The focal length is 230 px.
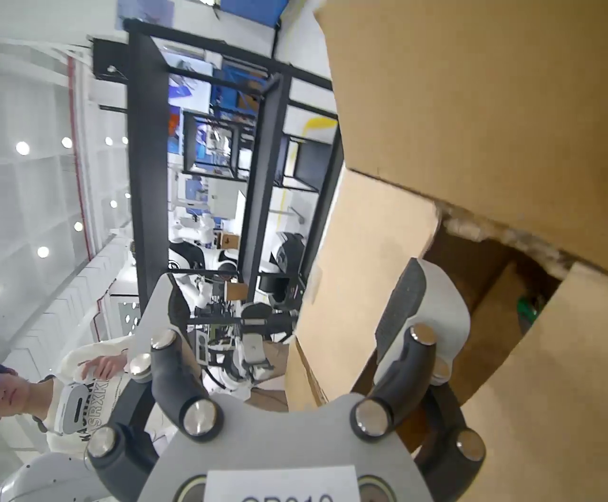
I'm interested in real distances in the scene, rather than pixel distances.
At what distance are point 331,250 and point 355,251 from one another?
1.68 inches

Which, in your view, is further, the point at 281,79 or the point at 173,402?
the point at 281,79

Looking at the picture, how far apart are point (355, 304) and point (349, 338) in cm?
3.2

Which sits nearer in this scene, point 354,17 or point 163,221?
point 354,17

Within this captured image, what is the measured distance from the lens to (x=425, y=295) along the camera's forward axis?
8.2 cm

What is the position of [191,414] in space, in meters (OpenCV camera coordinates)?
(-0.027, 0.042, 0.057)

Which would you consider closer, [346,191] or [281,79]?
[346,191]

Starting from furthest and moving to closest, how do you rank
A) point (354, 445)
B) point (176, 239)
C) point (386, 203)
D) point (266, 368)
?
1. point (176, 239)
2. point (266, 368)
3. point (386, 203)
4. point (354, 445)

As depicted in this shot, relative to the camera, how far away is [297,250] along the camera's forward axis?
165.9 centimetres

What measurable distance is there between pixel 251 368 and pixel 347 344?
260mm

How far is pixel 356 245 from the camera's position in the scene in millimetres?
199

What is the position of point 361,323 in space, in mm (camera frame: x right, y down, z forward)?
(54, 64, 192)

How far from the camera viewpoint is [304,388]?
27.6cm

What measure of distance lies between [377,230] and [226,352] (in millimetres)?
399

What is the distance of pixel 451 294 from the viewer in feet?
0.27

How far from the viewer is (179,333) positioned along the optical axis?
8.3 centimetres

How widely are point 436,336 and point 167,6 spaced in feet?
13.74

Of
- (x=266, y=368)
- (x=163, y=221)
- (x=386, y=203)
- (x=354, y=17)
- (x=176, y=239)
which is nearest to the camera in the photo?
(x=354, y=17)

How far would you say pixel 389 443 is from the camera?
0.06 m

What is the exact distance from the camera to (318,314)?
26.3 cm

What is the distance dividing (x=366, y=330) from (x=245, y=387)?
0.39 m

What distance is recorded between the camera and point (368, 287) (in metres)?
0.18

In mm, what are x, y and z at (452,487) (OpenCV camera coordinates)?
(42, 64, 55)
